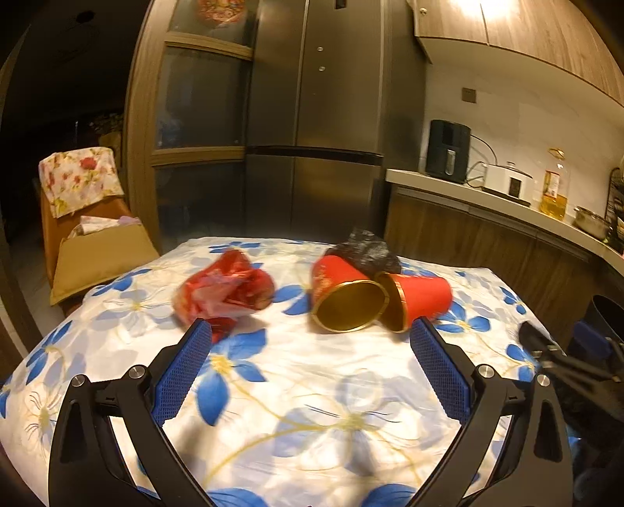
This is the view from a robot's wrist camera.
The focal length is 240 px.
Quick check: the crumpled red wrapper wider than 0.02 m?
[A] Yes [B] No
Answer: [A]
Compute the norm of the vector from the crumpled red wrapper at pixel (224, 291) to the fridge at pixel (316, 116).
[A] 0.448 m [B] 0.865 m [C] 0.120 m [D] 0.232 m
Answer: [B]
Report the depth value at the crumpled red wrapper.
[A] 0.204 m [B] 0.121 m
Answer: [A]
